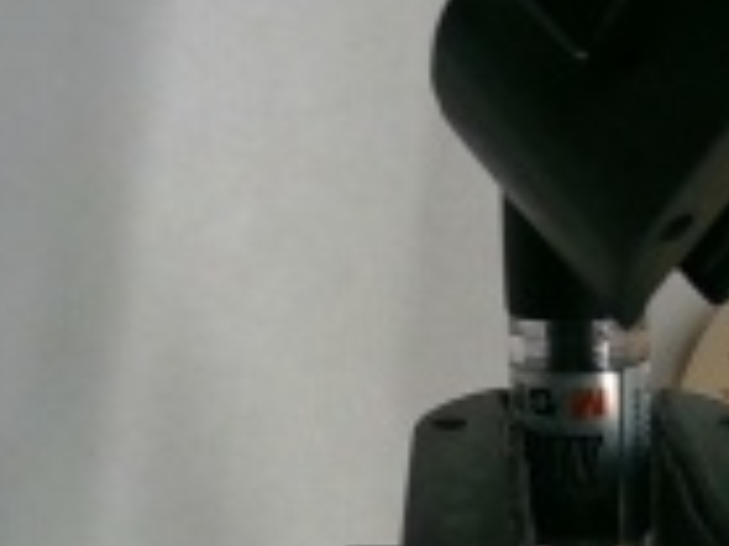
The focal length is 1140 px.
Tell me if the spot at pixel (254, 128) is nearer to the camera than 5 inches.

Nope.

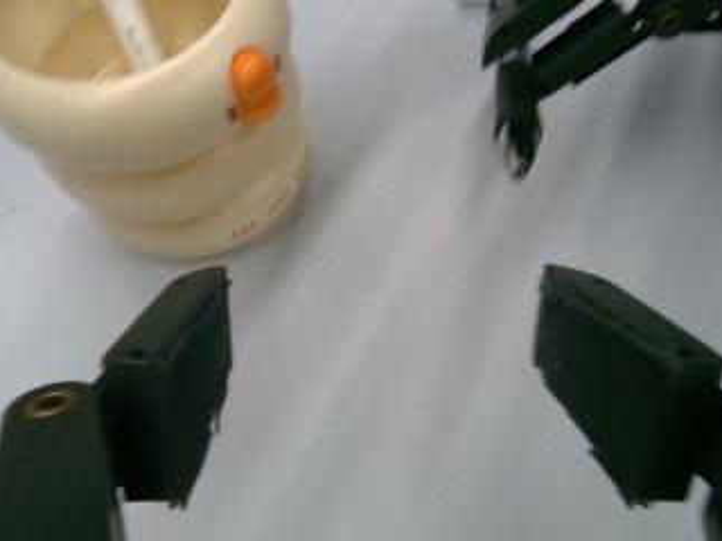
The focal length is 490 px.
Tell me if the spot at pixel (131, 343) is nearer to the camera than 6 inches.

Yep.

